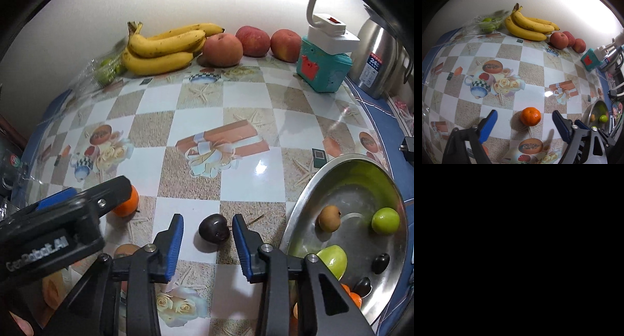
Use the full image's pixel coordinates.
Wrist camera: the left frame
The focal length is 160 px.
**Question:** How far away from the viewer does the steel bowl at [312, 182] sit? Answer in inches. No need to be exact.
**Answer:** The depth is 5 in.

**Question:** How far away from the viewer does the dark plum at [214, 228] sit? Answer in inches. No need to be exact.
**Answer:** The depth is 5 in.

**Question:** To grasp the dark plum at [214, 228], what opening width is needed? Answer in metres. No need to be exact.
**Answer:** Maybe 0.03 m.

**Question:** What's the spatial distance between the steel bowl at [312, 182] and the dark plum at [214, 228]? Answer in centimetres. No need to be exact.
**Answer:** About 9 cm, straight-line.

